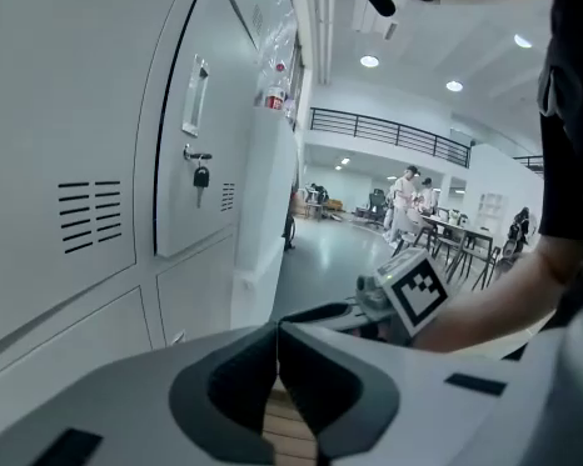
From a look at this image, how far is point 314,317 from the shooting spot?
0.236 meters

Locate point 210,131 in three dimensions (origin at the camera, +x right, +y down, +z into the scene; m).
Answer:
(-0.129, -0.167, 0.269)

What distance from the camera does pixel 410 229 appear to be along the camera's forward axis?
7.096ft

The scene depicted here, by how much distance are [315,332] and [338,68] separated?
6.894 metres

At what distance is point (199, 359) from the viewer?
0.061 metres

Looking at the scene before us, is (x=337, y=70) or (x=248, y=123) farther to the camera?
(x=337, y=70)

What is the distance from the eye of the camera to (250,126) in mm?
440

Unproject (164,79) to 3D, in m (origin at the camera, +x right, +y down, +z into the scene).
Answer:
(-0.147, -0.185, 0.157)

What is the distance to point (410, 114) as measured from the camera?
4.713 metres

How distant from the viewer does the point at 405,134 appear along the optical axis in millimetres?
4948

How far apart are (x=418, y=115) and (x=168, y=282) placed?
7.037 metres

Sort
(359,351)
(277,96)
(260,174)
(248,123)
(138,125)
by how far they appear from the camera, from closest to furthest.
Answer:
(359,351) → (138,125) → (248,123) → (260,174) → (277,96)

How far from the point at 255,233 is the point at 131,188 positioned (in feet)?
1.317

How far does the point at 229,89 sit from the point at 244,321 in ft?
2.130

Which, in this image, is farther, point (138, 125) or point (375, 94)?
point (375, 94)

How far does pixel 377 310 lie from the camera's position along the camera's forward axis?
0.650 feet

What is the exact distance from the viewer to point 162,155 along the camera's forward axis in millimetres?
190

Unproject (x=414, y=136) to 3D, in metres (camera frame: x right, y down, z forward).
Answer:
(3.799, -2.896, 4.919)

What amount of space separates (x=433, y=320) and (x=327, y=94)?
644.1 centimetres

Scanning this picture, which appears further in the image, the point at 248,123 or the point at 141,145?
the point at 248,123

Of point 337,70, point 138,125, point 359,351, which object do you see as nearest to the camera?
point 359,351

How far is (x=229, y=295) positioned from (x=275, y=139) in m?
0.478

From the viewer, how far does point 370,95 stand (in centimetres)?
474.7
